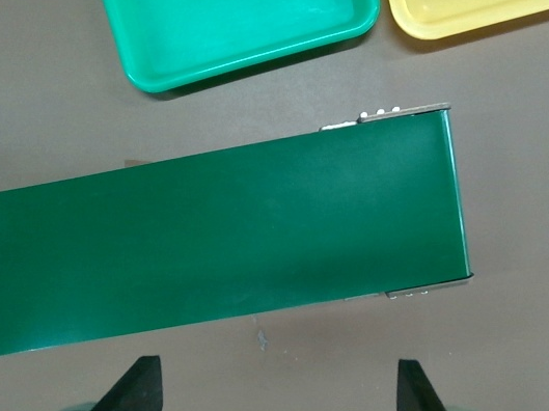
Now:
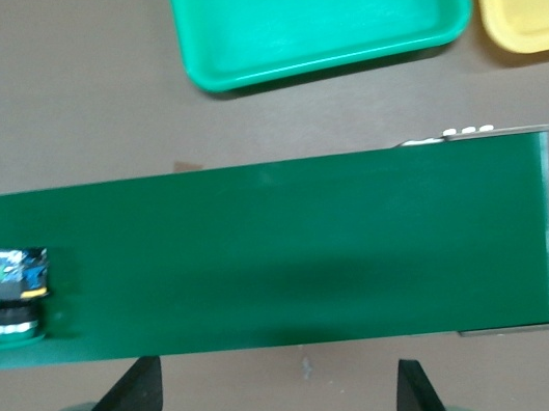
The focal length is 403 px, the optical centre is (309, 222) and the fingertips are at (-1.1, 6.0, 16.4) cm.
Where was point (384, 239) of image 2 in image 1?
[314, 214]
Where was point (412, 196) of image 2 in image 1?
[335, 174]
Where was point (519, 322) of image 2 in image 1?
[439, 279]
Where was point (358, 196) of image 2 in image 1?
[287, 178]
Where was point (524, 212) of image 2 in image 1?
[434, 181]
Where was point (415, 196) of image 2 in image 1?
[337, 174]
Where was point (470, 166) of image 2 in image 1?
[382, 144]
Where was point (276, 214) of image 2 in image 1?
[217, 198]
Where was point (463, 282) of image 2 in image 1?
[386, 248]
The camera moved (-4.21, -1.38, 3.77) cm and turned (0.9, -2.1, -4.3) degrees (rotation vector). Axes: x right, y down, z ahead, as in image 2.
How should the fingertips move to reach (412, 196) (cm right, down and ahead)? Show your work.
In image 1: (335, 174)
Lens distortion: small
Corrected for the turn = (335, 174) rotated by (-0.9, 2.1, 4.3) degrees = (353, 183)
Parallax in x = 353 - 412 = -59 px
Pixels from centre = 353 - 309 = 44 px
Depth = (focal length × move right - pixels from centre × move ahead) / parallax = (403 × (-4.21) - 44 × 3.77) / (-59) = (-1696.63 - 165.88) / (-59) = -1862.51 / (-59) = 31.6 cm
Right of the camera = (x - centre x) × depth / focal length = (412 - 309) × 31.6 / 403 = 8.1 cm
Down from the camera = (y - centre y) × depth / focal length = (196 - 222) × 31.6 / 403 = -2.0 cm
From the fingertips = (right, down, depth) - fingertips = (8.1, -2.0, 31.6) - (-1.1, 6.0, 16.4) = (9.2, -8.0, 15.2) cm
Is that point where the fingertips would close? no
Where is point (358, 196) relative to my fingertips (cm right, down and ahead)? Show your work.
In image 1: (287, 178)
Lens distortion: small
Corrected for the turn = (287, 178) rotated by (-0.9, 2.1, 4.3) degrees = (305, 183)
Parallax in x = 305 - 358 = -53 px
Pixels from centre = 305 - 309 = -4 px
Depth = (focal length × move right - pixels from centre × move ahead) / parallax = (403 × (-4.21) - (-4) × 3.77) / (-53) = (-1696.63 - (-15.08)) / (-53) = -1681.55 / (-53) = 31.7 cm
Right of the camera = (x - centre x) × depth / focal length = (358 - 309) × 31.7 / 403 = 3.9 cm
Down from the camera = (y - centre y) × depth / focal length = (196 - 222) × 31.7 / 403 = -2.0 cm
From the fingertips = (right, down, depth) - fingertips = (3.9, -2.0, 31.7) - (-1.1, 6.0, 16.4) = (5.0, -8.0, 15.3) cm
Is that point where the fingertips would close? no
